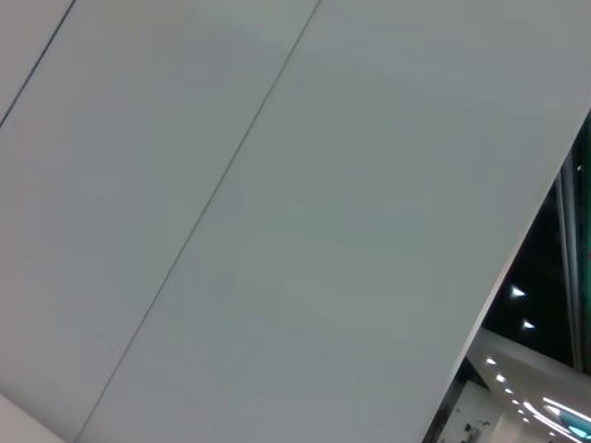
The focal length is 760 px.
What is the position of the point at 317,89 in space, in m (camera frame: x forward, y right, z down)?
(1.053, 0.030, -0.181)

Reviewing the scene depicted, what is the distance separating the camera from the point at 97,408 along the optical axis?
987mm

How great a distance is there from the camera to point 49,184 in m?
1.143

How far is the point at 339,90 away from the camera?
1041mm

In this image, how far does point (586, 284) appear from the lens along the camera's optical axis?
5.581 metres

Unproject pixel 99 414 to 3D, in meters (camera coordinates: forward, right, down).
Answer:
(0.984, -0.257, 0.254)

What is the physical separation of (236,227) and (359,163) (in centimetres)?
18.4

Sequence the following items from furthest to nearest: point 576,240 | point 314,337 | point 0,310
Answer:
point 576,240 > point 0,310 > point 314,337

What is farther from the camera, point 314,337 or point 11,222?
point 11,222

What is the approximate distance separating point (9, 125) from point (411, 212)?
26.26 inches

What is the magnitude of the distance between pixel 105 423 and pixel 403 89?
58.3 centimetres

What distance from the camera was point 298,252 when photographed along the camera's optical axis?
97.3cm

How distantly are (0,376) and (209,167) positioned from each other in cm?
41.7

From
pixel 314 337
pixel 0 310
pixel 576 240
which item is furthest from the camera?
pixel 576 240

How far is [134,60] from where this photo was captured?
46.25 inches

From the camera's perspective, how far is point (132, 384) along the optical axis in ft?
3.226

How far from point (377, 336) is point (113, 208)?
17.17 inches

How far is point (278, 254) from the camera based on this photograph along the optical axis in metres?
0.980

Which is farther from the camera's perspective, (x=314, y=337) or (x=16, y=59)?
(x=16, y=59)

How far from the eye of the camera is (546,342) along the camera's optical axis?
6228mm

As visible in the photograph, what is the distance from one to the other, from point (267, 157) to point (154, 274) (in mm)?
223

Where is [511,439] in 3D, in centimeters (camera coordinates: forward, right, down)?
(475.2, 132.2, 134.5)

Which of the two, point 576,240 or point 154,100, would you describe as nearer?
point 154,100
